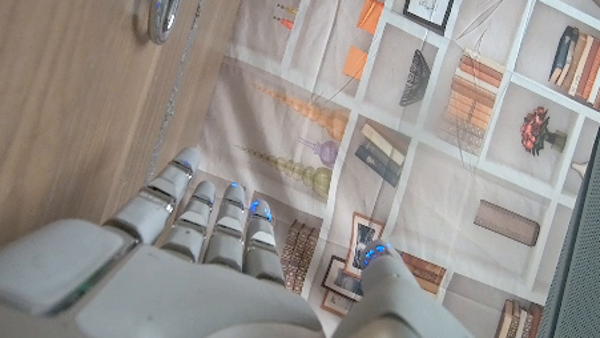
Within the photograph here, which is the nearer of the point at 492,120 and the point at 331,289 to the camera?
the point at 331,289

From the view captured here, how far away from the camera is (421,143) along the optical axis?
65.9 centimetres

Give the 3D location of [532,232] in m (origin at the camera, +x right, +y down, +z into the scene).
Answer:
(0.504, 0.132, 0.716)

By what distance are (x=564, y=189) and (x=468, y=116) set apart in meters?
0.274

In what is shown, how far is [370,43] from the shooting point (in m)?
0.643

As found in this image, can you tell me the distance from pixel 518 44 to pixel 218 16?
2.115 ft

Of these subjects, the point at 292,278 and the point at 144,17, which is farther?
the point at 292,278

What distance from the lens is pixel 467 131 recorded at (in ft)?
2.248

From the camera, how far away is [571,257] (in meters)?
1.452

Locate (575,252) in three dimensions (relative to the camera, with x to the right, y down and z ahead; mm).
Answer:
(1198, 347, 1456)

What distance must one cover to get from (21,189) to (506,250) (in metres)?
0.827

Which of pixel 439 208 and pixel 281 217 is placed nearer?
pixel 281 217

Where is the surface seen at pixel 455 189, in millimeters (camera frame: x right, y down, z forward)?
(323, 43, 674)

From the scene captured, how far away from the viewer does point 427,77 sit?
2.192 ft

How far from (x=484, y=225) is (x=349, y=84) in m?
0.406

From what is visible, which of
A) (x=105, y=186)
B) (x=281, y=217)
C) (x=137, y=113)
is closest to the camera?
(x=105, y=186)

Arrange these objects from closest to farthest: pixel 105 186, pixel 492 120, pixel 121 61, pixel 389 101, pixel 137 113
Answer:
pixel 121 61 < pixel 105 186 < pixel 137 113 < pixel 389 101 < pixel 492 120

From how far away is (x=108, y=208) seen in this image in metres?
0.208

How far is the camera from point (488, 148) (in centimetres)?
69.6

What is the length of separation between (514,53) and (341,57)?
0.382 metres

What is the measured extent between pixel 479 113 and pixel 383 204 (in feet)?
0.897

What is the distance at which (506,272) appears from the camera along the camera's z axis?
2.293 ft

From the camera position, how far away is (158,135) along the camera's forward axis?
0.287 meters
